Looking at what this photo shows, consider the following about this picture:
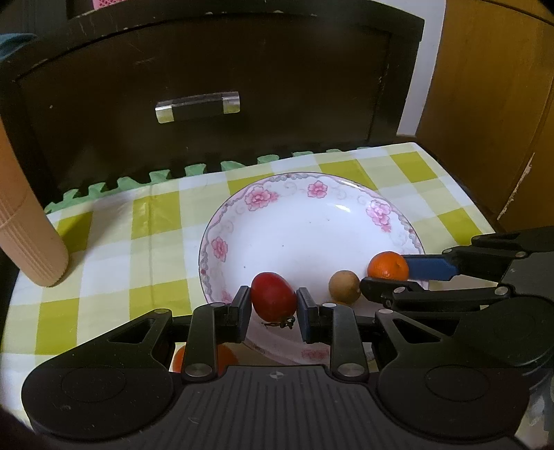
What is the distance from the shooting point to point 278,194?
249mm

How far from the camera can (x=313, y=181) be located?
0.252m

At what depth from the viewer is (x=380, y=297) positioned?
15.9cm

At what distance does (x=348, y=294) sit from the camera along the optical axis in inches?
7.23

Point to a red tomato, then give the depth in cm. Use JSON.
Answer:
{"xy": [274, 296], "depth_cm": 14.2}

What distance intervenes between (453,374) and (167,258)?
22.8 cm

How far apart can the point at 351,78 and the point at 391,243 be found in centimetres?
20.2

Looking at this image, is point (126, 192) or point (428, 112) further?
point (428, 112)

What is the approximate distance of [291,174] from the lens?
24.9cm

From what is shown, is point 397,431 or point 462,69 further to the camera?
point 462,69

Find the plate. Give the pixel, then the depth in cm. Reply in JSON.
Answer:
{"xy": [294, 204], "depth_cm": 25.2}

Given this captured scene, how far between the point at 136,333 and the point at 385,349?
0.289ft

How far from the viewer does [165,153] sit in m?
0.284

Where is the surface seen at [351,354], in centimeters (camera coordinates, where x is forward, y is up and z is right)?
(6.8, -3.5, 2.2)

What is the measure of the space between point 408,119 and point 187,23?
84.0cm

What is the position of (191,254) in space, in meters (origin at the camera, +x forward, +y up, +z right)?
(0.228, -0.018, -0.078)

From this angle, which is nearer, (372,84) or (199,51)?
(199,51)

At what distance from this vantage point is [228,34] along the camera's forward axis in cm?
20.0

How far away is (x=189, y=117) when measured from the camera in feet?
0.806
